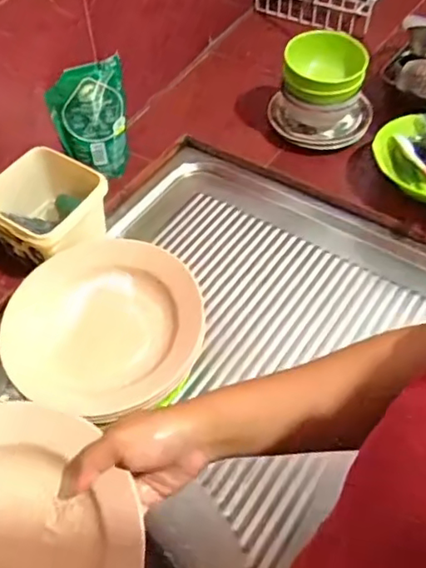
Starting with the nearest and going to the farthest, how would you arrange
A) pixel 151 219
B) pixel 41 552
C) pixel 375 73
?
1. pixel 41 552
2. pixel 151 219
3. pixel 375 73

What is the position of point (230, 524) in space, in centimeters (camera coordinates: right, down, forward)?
(1.5, 22.7, 59.5)

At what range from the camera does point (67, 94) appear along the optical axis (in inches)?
28.26

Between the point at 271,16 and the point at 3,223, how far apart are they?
685 millimetres

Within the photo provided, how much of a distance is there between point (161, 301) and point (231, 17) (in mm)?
708

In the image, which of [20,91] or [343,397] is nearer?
[343,397]

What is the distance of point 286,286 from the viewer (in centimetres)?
77.3

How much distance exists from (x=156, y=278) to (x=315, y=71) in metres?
0.380

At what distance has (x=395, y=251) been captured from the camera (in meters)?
0.765

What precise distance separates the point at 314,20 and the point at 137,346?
74.0 cm

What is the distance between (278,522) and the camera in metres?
0.595

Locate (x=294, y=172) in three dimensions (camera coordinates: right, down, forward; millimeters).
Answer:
(117, -160, 836)

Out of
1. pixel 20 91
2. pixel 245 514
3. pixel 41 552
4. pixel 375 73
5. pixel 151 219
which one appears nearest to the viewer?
pixel 41 552

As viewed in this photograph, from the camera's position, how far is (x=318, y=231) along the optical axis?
0.794 m

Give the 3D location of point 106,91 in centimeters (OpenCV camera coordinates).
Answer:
(-14.0, -25.3, 73.4)

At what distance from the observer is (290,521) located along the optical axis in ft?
1.955

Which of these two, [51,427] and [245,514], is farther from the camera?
[245,514]

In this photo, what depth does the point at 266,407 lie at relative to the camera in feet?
1.493

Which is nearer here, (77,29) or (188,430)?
(188,430)

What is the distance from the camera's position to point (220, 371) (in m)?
0.715

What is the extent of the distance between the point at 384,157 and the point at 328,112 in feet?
0.382

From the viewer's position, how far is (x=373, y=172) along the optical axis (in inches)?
31.73

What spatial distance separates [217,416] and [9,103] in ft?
1.489
